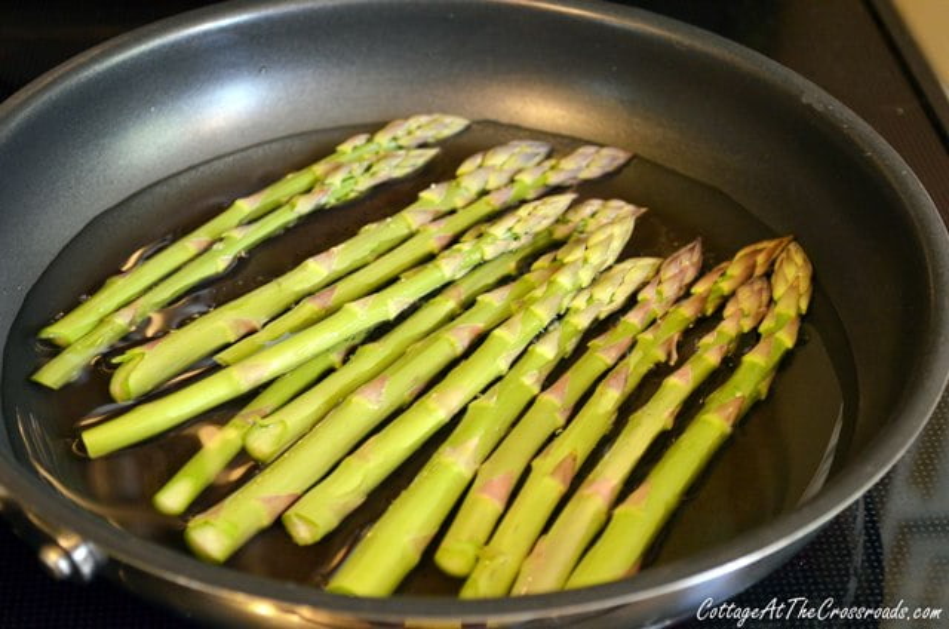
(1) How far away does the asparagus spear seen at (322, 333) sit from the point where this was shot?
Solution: 0.469 m
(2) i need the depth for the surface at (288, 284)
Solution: 0.492 m
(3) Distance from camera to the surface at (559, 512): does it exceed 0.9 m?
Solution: no
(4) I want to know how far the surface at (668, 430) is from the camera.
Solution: 0.453 m
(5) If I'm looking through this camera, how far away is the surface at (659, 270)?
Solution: 0.504 m
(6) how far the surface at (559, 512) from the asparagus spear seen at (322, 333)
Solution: 0.090 m
